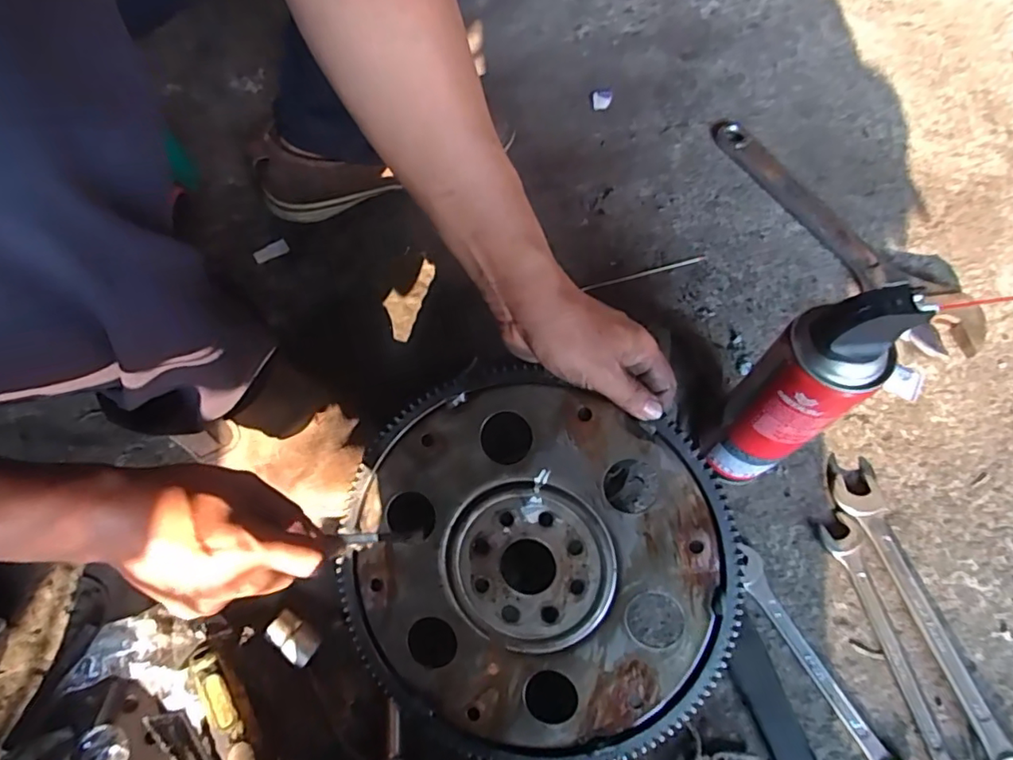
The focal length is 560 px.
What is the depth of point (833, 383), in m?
0.383
